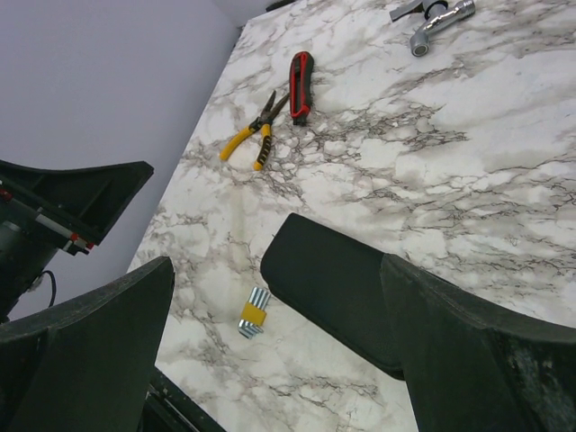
**What's the approach distance from the fingertips to the silver tap seen at [441, 17]? [inches]**
roughly 14.8 inches

**Is the silver tap seen at [441, 17] to the gripper's left or to its right?**
right

